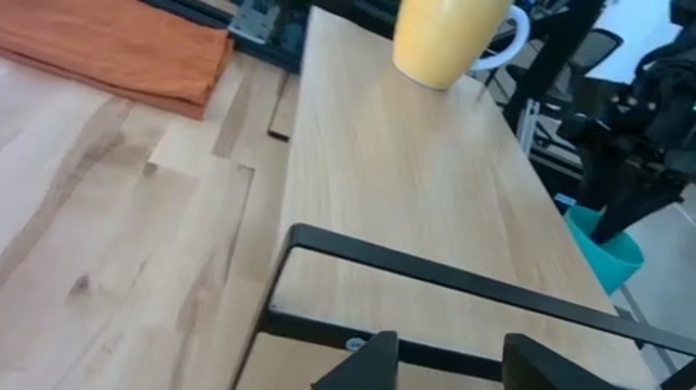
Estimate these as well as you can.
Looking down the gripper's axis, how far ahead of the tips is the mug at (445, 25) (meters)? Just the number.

0.351

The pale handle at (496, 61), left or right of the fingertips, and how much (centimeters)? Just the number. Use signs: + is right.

+6.9

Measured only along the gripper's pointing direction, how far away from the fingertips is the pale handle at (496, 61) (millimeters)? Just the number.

384

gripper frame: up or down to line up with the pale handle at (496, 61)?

up

